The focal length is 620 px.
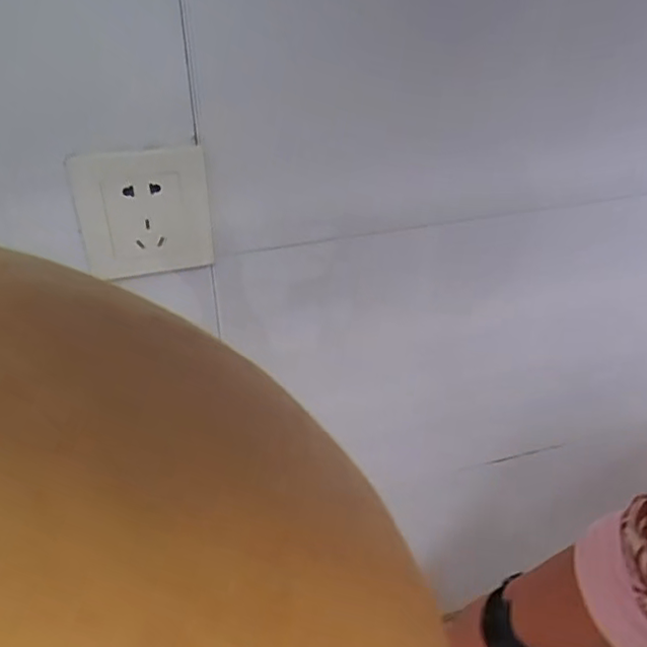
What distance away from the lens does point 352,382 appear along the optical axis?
598 millimetres

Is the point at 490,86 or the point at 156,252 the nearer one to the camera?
the point at 490,86

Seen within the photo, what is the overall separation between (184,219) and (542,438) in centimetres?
48.1

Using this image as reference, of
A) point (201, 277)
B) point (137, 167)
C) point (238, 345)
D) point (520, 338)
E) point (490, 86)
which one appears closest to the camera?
point (490, 86)

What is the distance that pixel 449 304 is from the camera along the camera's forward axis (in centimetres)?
58.3

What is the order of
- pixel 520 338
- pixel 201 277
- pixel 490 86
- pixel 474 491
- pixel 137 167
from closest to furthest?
pixel 490 86 → pixel 137 167 → pixel 201 277 → pixel 520 338 → pixel 474 491

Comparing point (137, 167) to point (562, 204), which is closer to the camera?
point (137, 167)

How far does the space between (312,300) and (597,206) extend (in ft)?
0.879

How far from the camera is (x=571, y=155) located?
47.5cm

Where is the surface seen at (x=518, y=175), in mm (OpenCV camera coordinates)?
(151, -114, 480)

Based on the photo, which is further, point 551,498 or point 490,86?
point 551,498

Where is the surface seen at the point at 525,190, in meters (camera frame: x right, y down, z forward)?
(0.163, -0.107, 0.499)

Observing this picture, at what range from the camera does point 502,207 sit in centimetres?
51.1

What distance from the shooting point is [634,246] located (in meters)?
0.604

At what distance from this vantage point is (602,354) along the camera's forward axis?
0.673 meters

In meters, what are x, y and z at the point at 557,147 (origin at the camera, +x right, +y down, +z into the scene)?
(0.173, -0.130, 0.458)

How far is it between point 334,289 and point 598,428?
1.259ft

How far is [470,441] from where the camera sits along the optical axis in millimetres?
681

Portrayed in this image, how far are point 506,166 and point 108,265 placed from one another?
298mm

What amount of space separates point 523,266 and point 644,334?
204mm

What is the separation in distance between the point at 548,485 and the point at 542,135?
43.4 cm

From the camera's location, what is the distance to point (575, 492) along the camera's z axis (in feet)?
2.349

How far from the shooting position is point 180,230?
42.4cm
